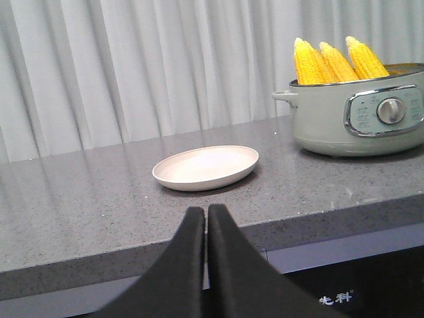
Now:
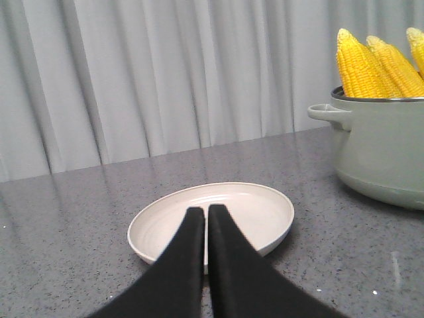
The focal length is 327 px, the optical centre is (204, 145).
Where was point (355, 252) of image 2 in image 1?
[293, 178]
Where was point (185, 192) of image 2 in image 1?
[189, 153]
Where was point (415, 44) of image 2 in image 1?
[350, 48]
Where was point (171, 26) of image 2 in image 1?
[178, 33]
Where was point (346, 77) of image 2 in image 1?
[298, 72]
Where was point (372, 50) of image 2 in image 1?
[322, 52]
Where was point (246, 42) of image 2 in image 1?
[237, 46]
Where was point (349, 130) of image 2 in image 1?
[297, 106]
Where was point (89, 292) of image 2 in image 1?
[130, 203]
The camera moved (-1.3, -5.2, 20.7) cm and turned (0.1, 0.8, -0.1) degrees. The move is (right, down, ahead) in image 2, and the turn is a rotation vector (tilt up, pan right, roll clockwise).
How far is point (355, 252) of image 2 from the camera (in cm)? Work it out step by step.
Match in image 1: (293, 178)
Lens distortion: small
Corrected for the turn = (293, 178) rotated by (-0.1, -0.8, 0.1) degrees = (288, 179)
Parallax in y = 179 - 252 = -73 px
Pixels from centre = 179 - 145 = 34 px
Depth = (focal length · move down - pixels from centre · move ahead) / parallax = (327 · (-5.2) - 34 · 20.7) / (-73) = (-1700.4 - 703.8) / (-73) = -2404.2 / (-73) = 32.9 cm
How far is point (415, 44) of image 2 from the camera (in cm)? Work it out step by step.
Match in image 1: (350, 48)
Lens distortion: small
Corrected for the turn = (350, 48) rotated by (-0.1, -0.8, 0.1) degrees = (345, 49)
Parallax in x = 345 - 415 = -70 px
Pixels from centre = 345 - 204 = 141 px
Depth = (focal length · move right - pixels from centre · move ahead) / parallax = (327 · (-1.3) - 141 · 20.7) / (-70) = (-425.1 - 2918.7) / (-70) = -3343.8 / (-70) = 47.8 cm
